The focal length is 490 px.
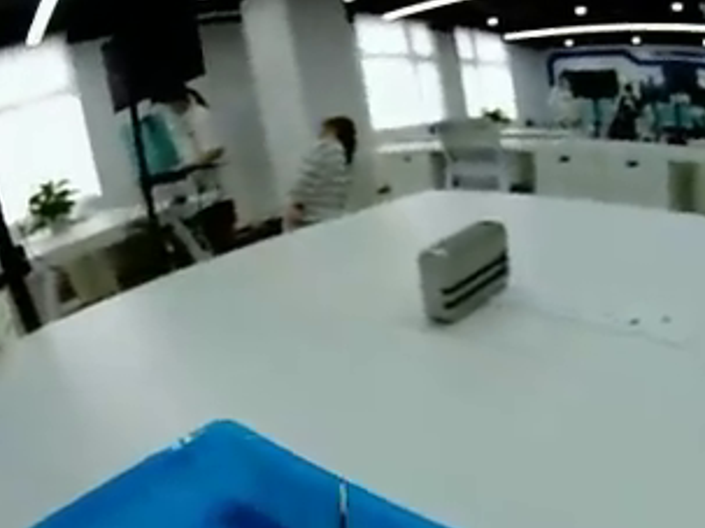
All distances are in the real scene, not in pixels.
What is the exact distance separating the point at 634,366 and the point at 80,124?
15.497 feet

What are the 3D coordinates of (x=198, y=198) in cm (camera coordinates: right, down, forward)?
(-70.0, -31.7, 219.1)

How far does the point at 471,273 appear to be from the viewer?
0.43m

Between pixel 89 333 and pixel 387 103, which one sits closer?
pixel 89 333

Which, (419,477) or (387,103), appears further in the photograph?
(387,103)

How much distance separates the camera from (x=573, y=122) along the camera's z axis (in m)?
5.07

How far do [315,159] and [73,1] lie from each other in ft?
10.41

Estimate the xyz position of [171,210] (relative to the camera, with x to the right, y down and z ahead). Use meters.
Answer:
(-0.797, -0.259, 2.081)

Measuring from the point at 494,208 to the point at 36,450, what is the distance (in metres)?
0.86

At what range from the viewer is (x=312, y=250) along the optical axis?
0.77 m

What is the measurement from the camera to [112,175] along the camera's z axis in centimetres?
419.0

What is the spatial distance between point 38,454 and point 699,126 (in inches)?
223.31

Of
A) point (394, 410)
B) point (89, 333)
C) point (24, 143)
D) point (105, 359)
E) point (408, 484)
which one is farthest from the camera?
point (24, 143)

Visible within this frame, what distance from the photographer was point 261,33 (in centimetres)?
411.4

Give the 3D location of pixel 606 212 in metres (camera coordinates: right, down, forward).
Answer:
(0.456, -0.110, 0.809)

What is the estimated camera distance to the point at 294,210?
2203 mm

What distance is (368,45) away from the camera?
5.31 meters

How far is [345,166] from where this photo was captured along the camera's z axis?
2251 mm

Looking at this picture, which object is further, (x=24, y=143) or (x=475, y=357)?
(x=24, y=143)

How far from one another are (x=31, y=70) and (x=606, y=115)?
5696 mm

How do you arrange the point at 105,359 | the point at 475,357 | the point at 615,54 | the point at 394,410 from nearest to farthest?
1. the point at 394,410
2. the point at 475,357
3. the point at 105,359
4. the point at 615,54

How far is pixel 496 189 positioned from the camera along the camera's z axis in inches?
112.22

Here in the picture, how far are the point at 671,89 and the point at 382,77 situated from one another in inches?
127.54
